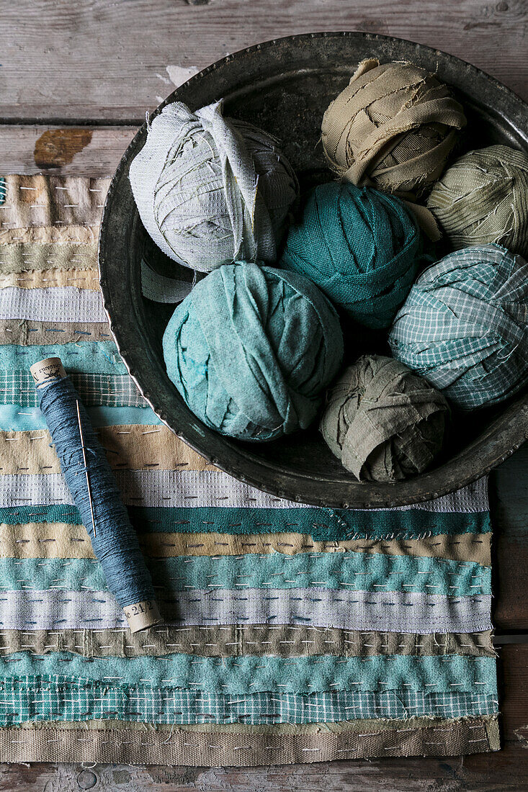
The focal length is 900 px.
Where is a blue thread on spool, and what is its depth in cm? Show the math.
Location: (96, 493)
Opposite edges: (42, 361), (147, 626)
Span in pixels = √((147 − 42)² + (626 − 361)²) = 285 px
True span ≈ 12.0 cm
Distance = focal length × true span ÷ span in pixels = 900 × 12.0 ÷ 285 = 37.9 cm
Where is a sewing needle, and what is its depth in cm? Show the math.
Location: (85, 466)
Opposite edges: (75, 399), (96, 536)
Span in pixels = √((96 − 75)² + (536 − 399)²) = 139 px
True span ≈ 5.8 cm
Distance = focal length × true span ÷ span in pixels = 900 × 5.8 ÷ 139 = 37.6 cm
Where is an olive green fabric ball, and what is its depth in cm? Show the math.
Location: (391, 127)
Opposite edges: (328, 159), (452, 97)
Span in pixels = √((452 − 328)² + (159 − 97)²) = 139 px
True span ≈ 5.4 cm
Distance = focal length × true span ÷ span in pixels = 900 × 5.4 ÷ 139 = 35.0 cm
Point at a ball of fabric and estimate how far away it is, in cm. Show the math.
Location: (253, 351)
Opposite edges: (231, 436), (273, 268)
Span in pixels = √((273 − 231)² + (436 − 268)²) = 173 px
True span ≈ 6.3 cm
Distance = focal length × true span ÷ span in pixels = 900 × 6.3 ÷ 173 = 32.8 cm
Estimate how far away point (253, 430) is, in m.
0.335
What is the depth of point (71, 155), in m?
0.414
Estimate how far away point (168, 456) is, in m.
0.395
